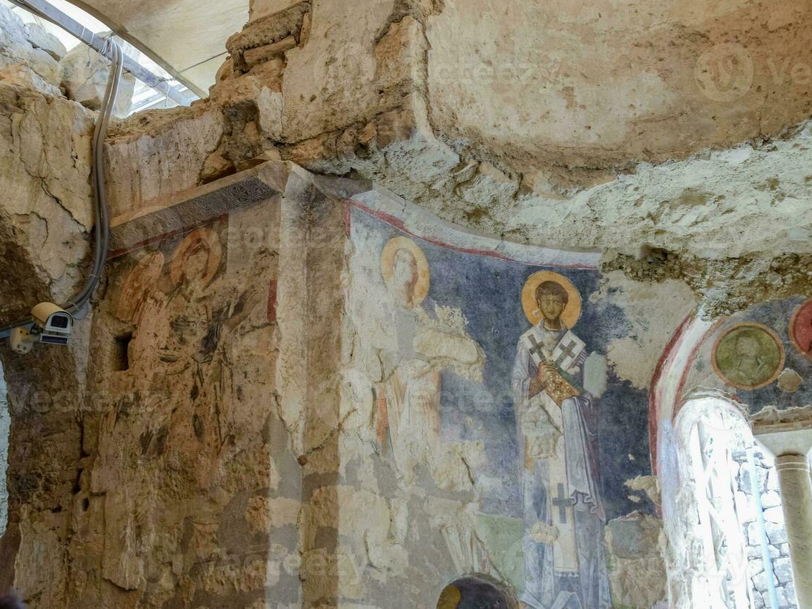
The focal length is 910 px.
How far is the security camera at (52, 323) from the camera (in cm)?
414.5
